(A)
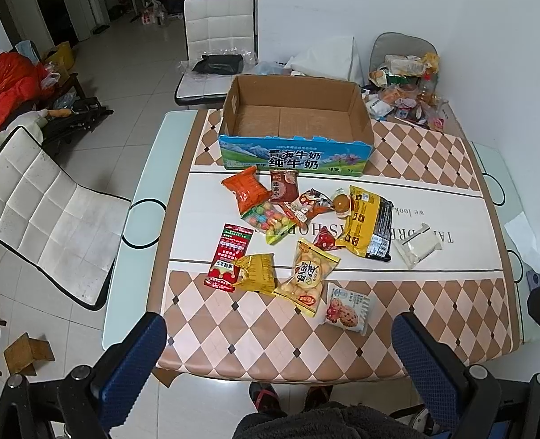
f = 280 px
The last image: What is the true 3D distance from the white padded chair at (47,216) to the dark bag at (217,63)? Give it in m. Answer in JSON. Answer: {"value_m": 1.115}
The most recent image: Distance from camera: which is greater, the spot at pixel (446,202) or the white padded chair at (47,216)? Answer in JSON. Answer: {"value": "white padded chair at (47,216)"}
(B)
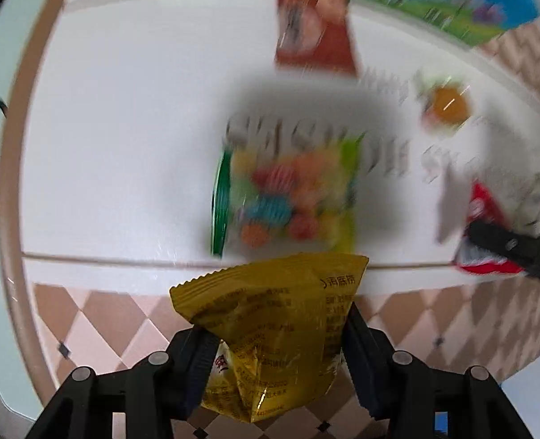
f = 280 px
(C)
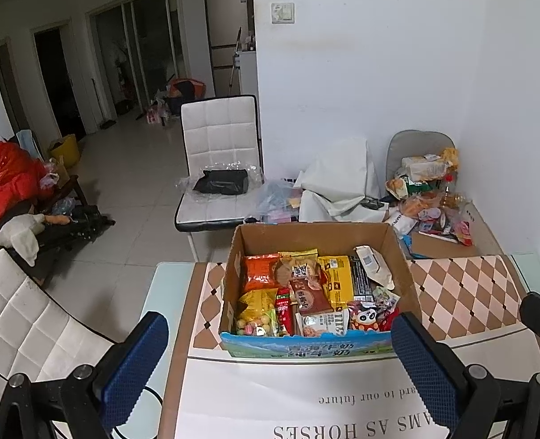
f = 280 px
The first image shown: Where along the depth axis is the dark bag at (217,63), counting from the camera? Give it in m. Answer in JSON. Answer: {"value_m": 1.291}
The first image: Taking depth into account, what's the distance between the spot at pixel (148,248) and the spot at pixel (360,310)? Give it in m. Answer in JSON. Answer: {"value_m": 0.442}
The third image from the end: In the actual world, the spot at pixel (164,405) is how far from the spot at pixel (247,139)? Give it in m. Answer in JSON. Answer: {"value_m": 1.116}
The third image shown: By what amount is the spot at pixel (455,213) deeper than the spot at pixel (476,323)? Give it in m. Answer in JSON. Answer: {"value_m": 0.592}
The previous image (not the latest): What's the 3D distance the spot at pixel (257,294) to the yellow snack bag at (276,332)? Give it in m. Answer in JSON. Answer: {"value_m": 0.016}
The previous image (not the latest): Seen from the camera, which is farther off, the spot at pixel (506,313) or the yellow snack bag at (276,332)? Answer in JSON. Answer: {"value": "spot at pixel (506,313)"}
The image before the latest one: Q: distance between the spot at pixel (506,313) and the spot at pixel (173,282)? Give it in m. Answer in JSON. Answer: {"value_m": 0.375}
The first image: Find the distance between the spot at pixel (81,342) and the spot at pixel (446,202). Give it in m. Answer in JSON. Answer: {"value_m": 1.598}
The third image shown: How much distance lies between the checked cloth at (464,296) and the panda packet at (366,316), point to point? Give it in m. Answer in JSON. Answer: {"value_m": 0.290}
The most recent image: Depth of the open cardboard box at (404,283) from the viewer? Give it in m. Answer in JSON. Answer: {"value_m": 0.460}
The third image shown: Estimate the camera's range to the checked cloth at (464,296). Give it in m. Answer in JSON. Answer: {"value_m": 0.504}
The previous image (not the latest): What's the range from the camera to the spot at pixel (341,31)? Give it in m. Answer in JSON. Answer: {"value_m": 0.176}
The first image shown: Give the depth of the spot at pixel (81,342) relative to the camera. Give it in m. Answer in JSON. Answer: {"value_m": 1.026}
